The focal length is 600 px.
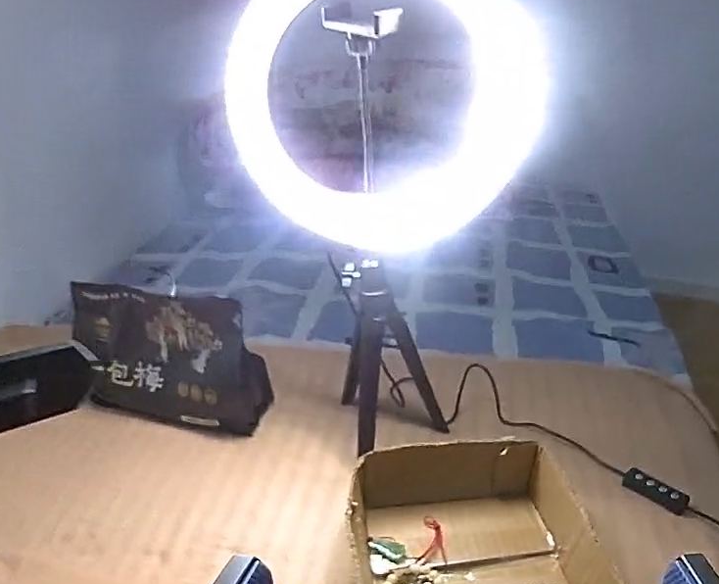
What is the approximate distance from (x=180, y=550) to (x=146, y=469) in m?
0.120

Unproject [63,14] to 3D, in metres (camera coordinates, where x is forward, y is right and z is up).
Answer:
(0.850, -0.509, 0.479)

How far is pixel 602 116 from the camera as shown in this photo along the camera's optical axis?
1.584 m

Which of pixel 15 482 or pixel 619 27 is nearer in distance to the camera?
pixel 15 482

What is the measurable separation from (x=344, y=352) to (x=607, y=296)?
488 mm

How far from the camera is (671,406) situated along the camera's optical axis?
2.118 feet

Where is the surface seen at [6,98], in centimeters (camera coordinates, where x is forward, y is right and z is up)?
(77.0, -54.1, 31.1)

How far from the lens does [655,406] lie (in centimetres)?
64.6

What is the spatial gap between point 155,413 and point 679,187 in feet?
5.217

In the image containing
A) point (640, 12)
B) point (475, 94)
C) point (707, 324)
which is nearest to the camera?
point (475, 94)

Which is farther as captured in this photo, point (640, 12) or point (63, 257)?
point (640, 12)

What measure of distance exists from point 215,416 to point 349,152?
0.994 ft

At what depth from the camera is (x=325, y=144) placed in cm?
50.0

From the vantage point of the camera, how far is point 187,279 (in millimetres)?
1027

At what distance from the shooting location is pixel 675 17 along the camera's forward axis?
1.405 meters

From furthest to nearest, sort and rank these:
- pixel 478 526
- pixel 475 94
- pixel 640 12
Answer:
pixel 640 12 → pixel 478 526 → pixel 475 94

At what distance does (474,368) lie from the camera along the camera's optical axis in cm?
72.5

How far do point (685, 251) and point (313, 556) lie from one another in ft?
5.399

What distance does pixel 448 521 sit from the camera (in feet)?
1.595

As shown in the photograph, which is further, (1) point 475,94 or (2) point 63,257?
(2) point 63,257

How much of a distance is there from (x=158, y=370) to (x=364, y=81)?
0.368 metres

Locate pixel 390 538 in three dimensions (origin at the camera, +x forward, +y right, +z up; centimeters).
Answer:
(46.4, 2.2, -20.0)

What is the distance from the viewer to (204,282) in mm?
1006
